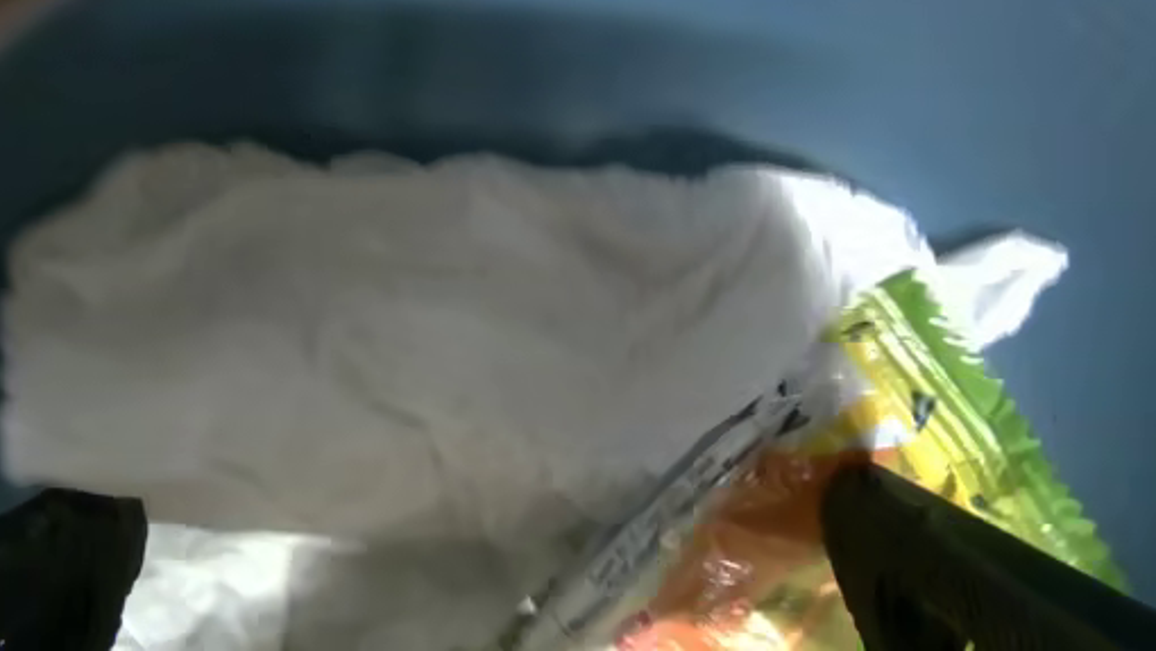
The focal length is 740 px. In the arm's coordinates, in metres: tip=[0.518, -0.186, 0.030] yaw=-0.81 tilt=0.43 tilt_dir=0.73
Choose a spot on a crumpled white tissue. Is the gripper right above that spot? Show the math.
Crumpled white tissue: at (409, 334)
Going straight down, the gripper lands at: (473, 486)
Offset right in the picture: about -0.009 m
Offset up in the picture: about 0.021 m
Picture right, in the arm's axes = (cos(yaw), sin(yaw)) = (cos(-0.81), sin(-0.81)) = (0.689, -0.724)
Picture up, in the arm's axes = (-sin(yaw), cos(yaw)) = (0.724, 0.689)
Move = offset right * picture right + offset up * picture up = -0.009 * (0.689, -0.724) + 0.021 * (0.724, 0.689) = (0.009, 0.021) m
New position = tip + move = (0.518, -0.186) + (0.009, 0.021) = (0.527, -0.165) m
Length of the move = sqrt(0.009^2 + 0.021^2) = 0.023 m
Lined up (within 0.02 m)? 0.023 >= 0.02, so no
